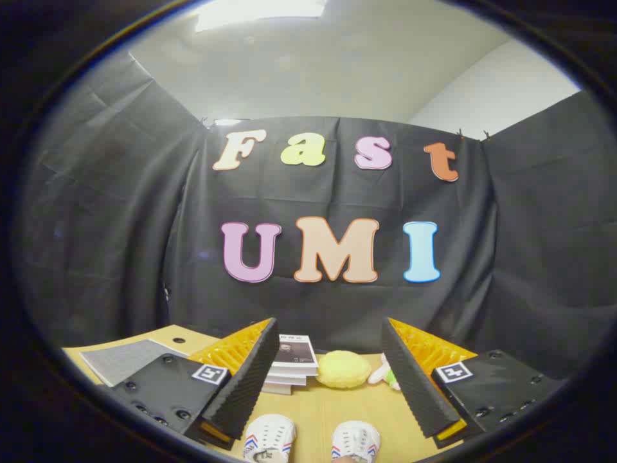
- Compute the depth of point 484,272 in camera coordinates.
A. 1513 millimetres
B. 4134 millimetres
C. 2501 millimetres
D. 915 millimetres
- D.
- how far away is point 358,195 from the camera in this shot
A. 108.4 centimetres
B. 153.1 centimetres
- A.
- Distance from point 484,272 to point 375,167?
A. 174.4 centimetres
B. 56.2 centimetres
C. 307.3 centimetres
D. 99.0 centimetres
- D.
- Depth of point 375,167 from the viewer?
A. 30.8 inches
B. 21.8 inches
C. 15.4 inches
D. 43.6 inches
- D.
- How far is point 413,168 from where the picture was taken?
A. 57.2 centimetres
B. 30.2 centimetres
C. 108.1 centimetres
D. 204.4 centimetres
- C.
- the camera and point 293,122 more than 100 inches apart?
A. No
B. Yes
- A.
